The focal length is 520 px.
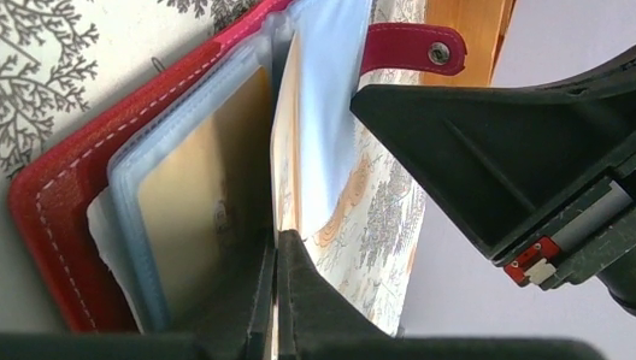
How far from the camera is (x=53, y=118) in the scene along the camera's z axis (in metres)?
0.082

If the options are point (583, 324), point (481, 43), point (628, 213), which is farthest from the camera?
point (583, 324)

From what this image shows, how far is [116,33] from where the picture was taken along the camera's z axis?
91 mm

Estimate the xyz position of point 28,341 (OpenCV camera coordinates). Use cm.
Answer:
(-1.9, 1.0, 3.2)

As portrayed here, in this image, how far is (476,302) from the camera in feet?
2.199

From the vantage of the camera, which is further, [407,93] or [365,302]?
[365,302]

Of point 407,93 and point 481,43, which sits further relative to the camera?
point 481,43

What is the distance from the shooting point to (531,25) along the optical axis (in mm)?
615

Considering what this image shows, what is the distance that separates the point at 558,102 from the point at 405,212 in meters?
0.298

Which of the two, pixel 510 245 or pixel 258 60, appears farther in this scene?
pixel 510 245

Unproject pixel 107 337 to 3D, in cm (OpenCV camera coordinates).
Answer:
(-1.4, 1.0, 3.3)

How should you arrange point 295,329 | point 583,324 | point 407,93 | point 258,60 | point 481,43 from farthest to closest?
point 583,324 → point 481,43 → point 407,93 → point 258,60 → point 295,329

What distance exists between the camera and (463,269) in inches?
26.39

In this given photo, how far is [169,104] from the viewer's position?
0.348ft

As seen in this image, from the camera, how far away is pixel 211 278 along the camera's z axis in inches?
5.08

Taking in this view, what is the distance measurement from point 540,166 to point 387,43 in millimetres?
71

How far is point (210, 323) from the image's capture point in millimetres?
80

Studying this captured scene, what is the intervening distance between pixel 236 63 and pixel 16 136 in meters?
0.059

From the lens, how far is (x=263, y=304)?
0.299 feet

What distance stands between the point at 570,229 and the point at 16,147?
174mm

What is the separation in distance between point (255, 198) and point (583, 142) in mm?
117

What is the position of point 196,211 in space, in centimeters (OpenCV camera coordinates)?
(-2.8, 0.7, 11.8)

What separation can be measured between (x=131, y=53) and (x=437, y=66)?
131 millimetres
